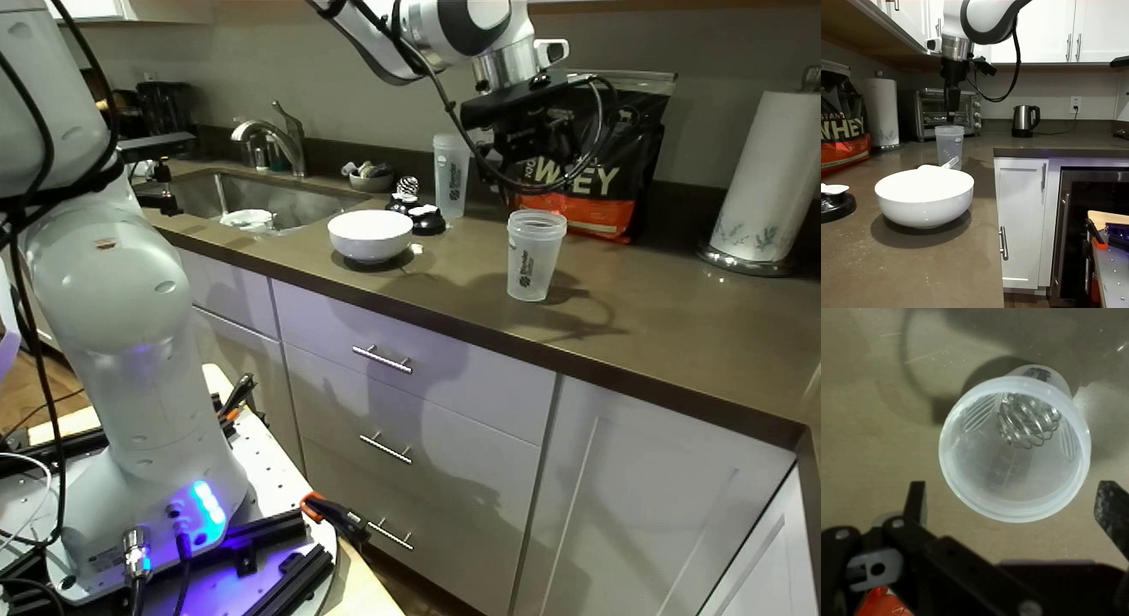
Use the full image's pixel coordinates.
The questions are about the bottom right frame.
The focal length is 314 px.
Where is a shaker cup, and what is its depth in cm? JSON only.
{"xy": [1012, 512], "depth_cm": 20.8}
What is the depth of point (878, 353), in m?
0.331
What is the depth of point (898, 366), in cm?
33.0
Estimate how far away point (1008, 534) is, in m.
0.379
